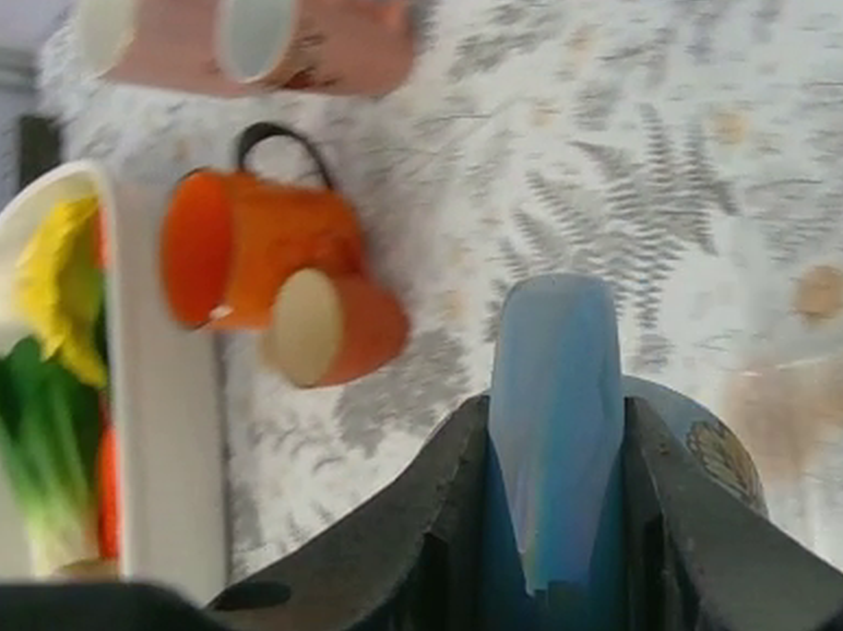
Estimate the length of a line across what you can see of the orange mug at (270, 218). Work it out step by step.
True size ≈ 11.1 cm
Edges: (163, 279), (333, 184)
Apparent size = √((333 − 163)² + (279 − 184)²) = 195 px
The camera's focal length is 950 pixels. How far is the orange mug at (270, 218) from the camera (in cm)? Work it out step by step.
Distance from the camera = focal length × true size ÷ apparent size = 950 × 11.1 ÷ 195 = 54.1 cm
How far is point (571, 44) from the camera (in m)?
0.452
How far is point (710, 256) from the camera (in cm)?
39.4
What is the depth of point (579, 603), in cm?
10.9
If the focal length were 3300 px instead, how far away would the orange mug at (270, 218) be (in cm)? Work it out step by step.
Distance from the camera = focal length × true size ÷ apparent size = 3300 × 11.1 ÷ 195 = 187.8 cm
